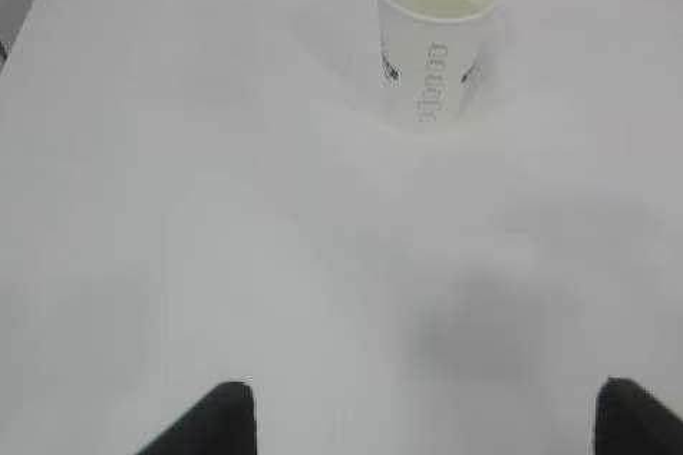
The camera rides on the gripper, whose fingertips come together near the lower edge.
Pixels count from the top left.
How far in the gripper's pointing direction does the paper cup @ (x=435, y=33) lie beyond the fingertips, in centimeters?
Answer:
roughly 30.3 cm
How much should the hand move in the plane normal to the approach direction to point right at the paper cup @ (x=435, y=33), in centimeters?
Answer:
0.6 cm right; 4.9 cm up
